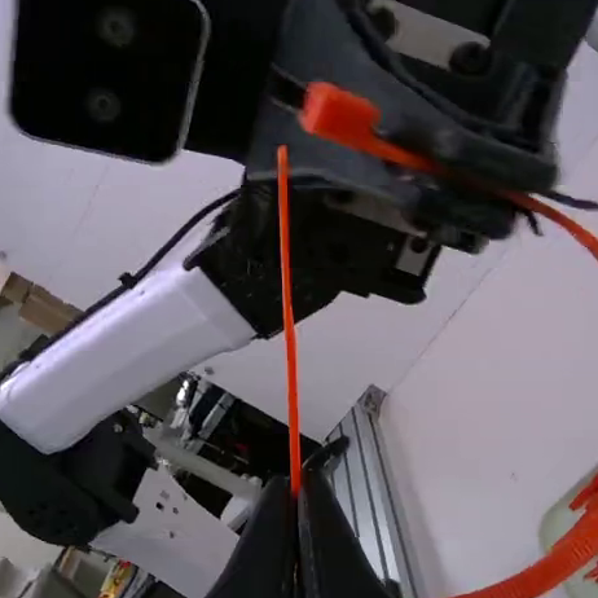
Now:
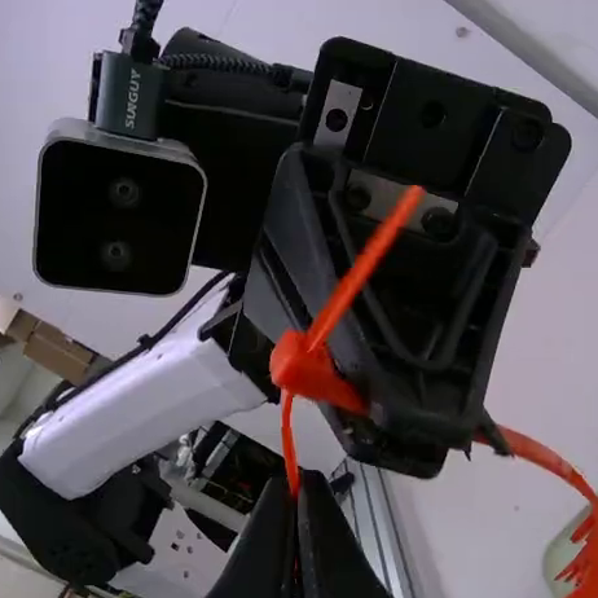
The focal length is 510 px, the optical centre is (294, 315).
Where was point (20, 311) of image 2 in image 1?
[12, 274]
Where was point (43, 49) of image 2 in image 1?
out of view
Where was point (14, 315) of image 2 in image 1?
[8, 277]
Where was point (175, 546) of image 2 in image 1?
[160, 506]
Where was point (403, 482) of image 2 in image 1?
[398, 446]
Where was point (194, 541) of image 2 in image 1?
[180, 502]
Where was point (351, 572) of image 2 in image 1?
on the gripper
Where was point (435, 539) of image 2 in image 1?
[430, 503]
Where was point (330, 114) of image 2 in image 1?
out of view
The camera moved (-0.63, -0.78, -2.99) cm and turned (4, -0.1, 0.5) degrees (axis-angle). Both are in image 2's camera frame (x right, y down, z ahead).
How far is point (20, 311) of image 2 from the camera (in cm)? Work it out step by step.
Same point in image 1: (12, 274)
Lens distortion: small
With the camera's turn undone = (12, 274) rotated by (-4, 0.1, -0.5) degrees = (14, 312)
Disparity in x = 14 − 20 = -6 px, too small to triangulate
Depth by eye ≈ 281.1 cm
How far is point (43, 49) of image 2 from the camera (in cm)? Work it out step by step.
Same point in image 1: out of view, so can't triangulate
Depth by eye ≈ 75.0 cm
